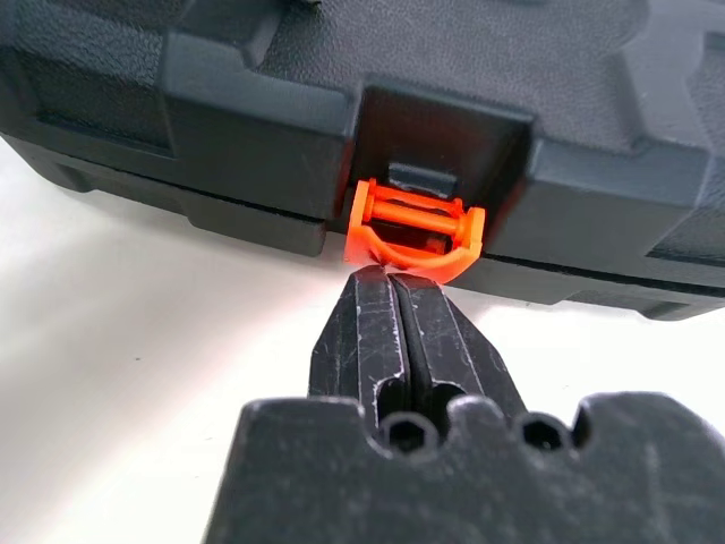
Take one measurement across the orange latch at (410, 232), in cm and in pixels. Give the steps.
Real size ~ 2.9 cm
Edge pixels: (348, 218), (482, 249)
Size in the image = sqrt((482 - 348)**2 + (249 - 218)**2) = 138 px
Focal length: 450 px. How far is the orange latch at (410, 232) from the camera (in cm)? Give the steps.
Distance = focal length * real size / size in the image = 450 * 2.9 / 138 = 9.5 cm
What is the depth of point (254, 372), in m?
0.116
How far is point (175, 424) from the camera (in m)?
0.108
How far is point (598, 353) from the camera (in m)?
0.131
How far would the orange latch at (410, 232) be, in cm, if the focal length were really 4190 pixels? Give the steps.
Distance = focal length * real size / size in the image = 4190 * 2.9 / 138 = 88.1 cm
